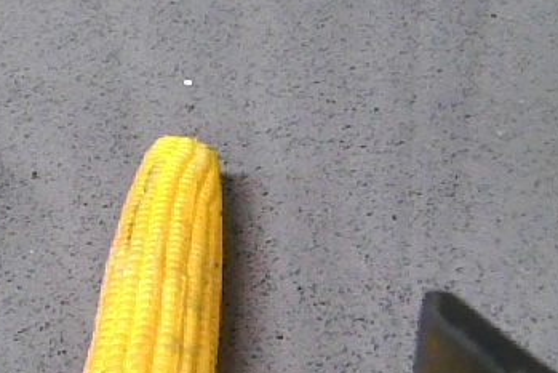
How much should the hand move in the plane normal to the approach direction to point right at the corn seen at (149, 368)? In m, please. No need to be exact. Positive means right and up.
(-0.01, -0.11)
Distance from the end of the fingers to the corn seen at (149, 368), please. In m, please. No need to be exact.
0.17
